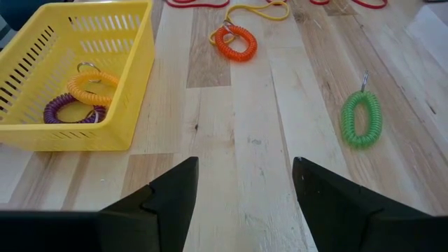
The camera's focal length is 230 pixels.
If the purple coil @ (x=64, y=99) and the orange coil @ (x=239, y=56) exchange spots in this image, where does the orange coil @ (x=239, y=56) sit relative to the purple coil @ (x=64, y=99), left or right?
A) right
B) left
B) left

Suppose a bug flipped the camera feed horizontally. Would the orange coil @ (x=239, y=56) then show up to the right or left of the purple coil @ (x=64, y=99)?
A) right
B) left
B) left

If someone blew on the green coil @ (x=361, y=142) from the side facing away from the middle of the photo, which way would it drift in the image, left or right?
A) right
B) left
B) left

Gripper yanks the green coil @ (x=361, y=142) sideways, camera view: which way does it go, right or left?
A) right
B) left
B) left

